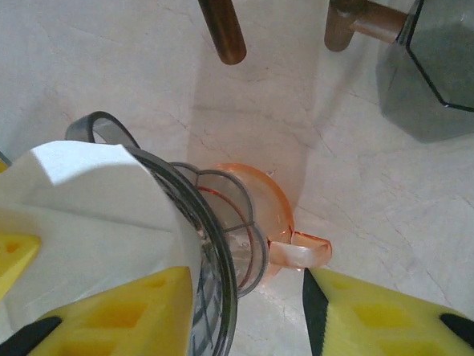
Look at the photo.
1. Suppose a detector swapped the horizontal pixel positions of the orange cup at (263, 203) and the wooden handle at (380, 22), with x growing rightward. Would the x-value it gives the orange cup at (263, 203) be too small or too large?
too large
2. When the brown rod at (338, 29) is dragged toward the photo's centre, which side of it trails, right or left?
right
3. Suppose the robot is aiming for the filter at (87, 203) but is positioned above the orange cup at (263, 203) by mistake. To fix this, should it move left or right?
left
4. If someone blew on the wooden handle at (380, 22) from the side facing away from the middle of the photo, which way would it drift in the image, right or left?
left
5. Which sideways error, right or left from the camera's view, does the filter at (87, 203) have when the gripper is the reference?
left
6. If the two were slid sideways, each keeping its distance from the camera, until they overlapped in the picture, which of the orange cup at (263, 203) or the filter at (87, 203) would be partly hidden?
the orange cup
